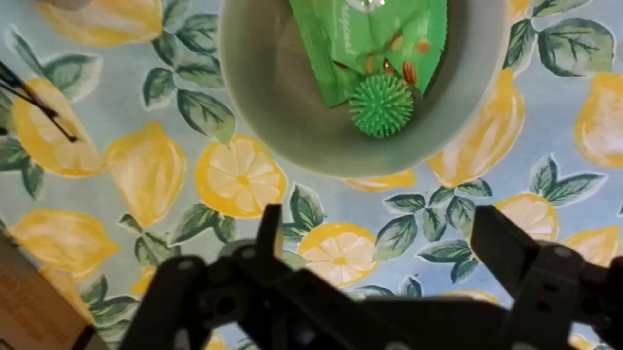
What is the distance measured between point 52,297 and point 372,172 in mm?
328

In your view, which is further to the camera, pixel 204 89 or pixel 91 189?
pixel 91 189

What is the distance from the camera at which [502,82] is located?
0.818 ft

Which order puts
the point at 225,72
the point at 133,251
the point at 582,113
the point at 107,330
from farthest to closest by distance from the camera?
the point at 107,330
the point at 133,251
the point at 582,113
the point at 225,72

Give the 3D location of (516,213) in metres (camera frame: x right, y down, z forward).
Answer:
(0.170, 0.032, 0.300)

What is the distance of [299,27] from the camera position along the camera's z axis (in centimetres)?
21.2

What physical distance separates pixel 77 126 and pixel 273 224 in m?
0.214

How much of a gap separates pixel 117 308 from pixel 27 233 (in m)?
0.106

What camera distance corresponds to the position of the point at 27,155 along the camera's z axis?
0.275m

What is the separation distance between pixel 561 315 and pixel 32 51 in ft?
0.970

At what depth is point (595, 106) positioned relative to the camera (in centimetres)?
25.7

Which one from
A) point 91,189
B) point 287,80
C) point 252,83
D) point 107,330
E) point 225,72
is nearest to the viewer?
point 225,72

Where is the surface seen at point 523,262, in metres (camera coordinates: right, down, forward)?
(0.073, 0.030, 0.125)

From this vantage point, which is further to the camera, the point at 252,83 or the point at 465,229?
the point at 465,229

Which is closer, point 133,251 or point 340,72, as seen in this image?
point 340,72

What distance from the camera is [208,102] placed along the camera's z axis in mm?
253

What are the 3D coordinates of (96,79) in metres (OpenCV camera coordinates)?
(-0.140, -0.062, 0.231)

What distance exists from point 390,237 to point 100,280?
0.268m

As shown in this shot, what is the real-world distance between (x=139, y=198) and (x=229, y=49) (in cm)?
15.4

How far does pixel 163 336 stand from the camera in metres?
0.081

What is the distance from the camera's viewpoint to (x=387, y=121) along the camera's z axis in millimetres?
214

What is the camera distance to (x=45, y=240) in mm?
306

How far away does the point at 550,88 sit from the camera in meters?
0.251
